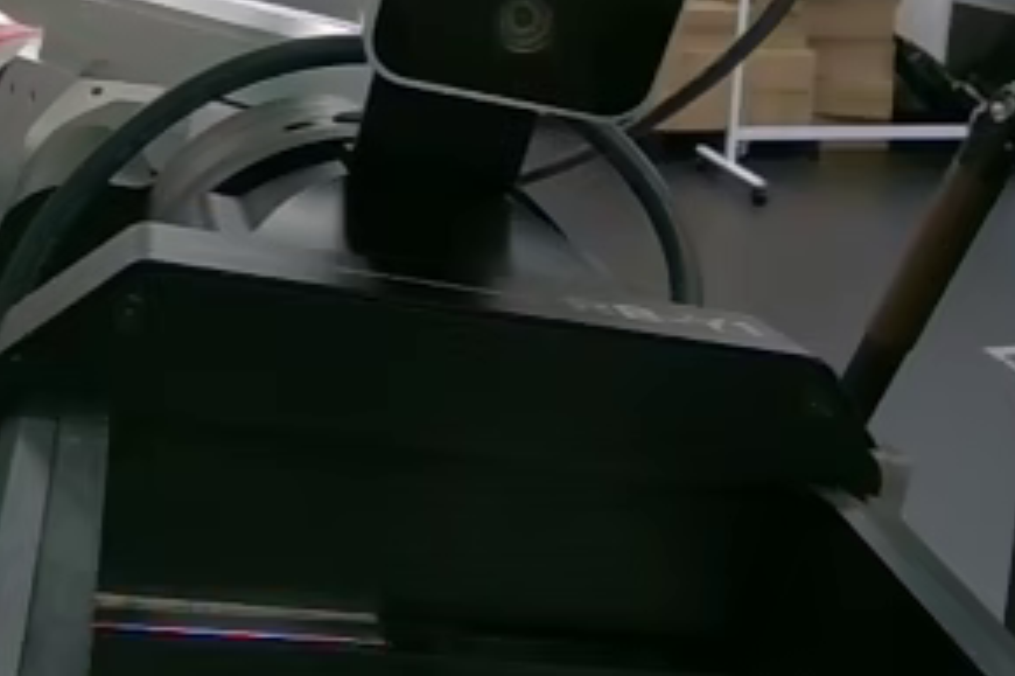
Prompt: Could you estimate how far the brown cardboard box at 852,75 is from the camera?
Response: Approximately 527.1 centimeters

